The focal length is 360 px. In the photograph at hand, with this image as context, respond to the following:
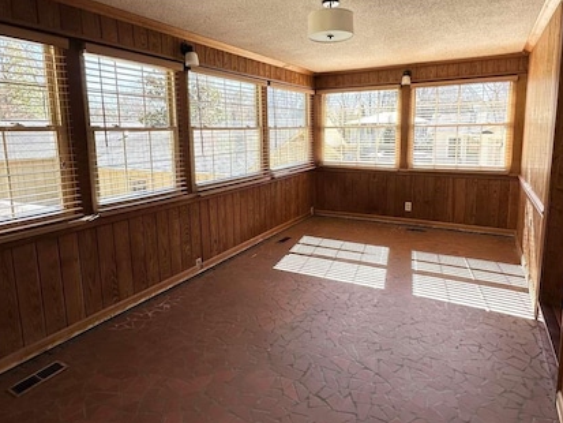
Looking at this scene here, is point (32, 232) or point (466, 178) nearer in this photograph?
point (32, 232)

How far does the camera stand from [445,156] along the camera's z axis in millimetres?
4955

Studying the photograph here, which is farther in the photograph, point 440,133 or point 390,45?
point 440,133

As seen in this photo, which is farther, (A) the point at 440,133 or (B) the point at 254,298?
(A) the point at 440,133

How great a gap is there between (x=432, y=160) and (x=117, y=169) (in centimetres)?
410

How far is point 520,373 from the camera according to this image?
2.18 meters

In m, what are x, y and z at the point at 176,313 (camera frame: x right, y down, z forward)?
(-0.82, 0.78, 2.97)

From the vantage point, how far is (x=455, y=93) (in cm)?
468

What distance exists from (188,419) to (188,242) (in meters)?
1.88

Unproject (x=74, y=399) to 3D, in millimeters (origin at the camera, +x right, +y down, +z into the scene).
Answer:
(-1118, 1000, 2101)

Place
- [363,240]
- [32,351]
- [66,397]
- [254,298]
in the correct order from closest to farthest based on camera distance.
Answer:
[66,397] → [32,351] → [254,298] → [363,240]

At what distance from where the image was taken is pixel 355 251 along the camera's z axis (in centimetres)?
426

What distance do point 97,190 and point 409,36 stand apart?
10.2 ft

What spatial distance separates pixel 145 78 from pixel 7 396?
2.31m

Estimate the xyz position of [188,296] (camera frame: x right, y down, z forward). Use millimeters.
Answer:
(-795, 716, 3244)

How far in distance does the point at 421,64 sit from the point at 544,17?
1998 mm

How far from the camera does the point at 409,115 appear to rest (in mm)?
5042

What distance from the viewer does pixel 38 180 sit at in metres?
2.41

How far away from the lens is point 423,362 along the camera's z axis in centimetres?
231

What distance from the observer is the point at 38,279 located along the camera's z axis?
2484 mm

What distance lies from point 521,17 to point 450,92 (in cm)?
191

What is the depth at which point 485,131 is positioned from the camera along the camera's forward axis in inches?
182

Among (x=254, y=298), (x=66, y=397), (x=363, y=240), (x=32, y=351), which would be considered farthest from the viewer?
(x=363, y=240)
